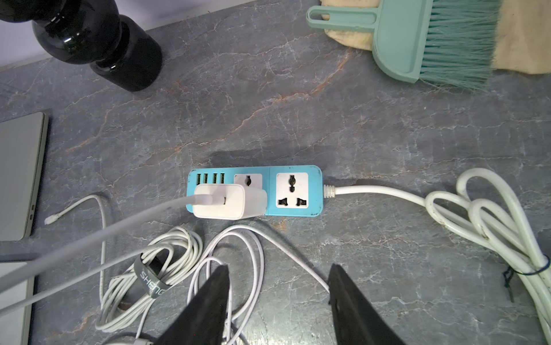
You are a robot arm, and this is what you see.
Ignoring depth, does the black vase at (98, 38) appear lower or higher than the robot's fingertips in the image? The black vase at (98, 38) is higher in the image.
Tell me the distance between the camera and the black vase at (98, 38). Somewhere near 237 millimetres.
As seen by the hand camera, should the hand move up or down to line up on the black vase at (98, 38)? Nudge it up.
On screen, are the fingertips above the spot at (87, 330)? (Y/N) Y.
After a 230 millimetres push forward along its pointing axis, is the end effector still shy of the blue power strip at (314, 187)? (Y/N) N.
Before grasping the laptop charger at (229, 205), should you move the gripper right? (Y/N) N.
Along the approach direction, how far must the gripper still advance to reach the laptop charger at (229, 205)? Looks like 61 millimetres.
